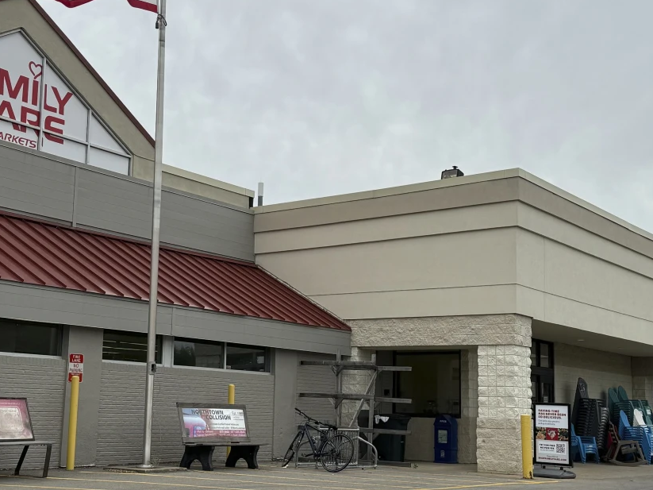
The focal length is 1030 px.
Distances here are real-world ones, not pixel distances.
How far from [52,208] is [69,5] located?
4924mm

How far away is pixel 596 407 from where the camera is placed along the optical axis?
99.8 feet

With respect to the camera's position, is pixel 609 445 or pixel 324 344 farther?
pixel 609 445

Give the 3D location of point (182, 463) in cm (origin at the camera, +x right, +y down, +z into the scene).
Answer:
(-274, 413, 1939)

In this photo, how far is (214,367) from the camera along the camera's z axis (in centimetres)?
2215

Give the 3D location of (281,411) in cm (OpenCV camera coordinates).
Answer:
(-103, 379, 2333)

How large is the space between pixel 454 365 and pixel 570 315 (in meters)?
3.37

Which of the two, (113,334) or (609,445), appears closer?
(113,334)

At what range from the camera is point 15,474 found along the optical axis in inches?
660

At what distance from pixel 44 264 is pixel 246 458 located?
560 cm

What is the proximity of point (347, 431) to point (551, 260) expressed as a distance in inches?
273

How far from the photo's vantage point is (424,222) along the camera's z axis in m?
24.8

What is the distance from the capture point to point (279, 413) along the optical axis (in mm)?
23283

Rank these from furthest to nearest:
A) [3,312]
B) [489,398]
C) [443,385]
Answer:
[443,385]
[489,398]
[3,312]

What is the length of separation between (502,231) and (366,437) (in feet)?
20.1

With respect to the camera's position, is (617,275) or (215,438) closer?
(215,438)

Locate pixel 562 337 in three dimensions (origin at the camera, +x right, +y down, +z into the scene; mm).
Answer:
(6685, 2636, 29388)

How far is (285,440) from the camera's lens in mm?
23447

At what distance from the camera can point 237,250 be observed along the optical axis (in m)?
27.4

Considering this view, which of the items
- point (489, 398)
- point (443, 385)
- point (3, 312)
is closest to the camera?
point (3, 312)

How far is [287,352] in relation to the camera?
23.7 m

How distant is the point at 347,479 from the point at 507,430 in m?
5.32

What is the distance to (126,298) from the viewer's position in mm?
19736
